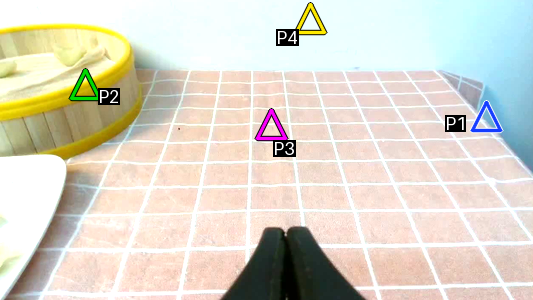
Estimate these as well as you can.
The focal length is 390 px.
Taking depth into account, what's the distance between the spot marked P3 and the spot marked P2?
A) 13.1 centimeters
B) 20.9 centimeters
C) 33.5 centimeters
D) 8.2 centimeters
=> B
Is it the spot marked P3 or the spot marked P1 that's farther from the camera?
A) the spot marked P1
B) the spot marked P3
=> A
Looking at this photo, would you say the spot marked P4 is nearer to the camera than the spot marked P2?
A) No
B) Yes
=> A
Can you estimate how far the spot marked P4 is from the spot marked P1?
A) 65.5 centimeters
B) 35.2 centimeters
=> B
